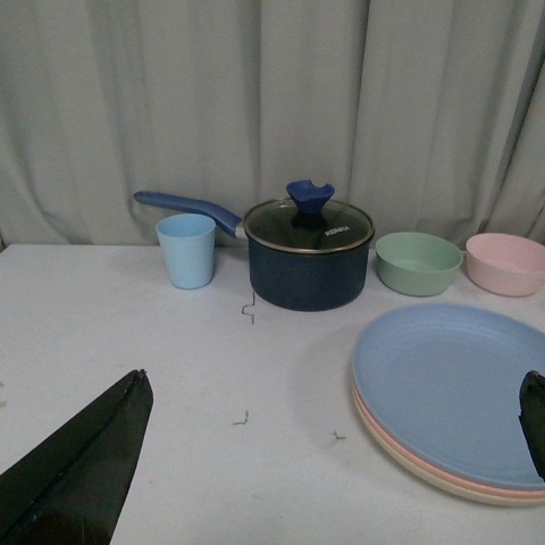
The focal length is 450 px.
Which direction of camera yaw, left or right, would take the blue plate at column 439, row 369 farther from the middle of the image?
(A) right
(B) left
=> B
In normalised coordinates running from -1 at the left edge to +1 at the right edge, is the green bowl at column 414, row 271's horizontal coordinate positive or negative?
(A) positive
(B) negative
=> A
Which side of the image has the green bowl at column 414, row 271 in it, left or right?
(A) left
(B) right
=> B
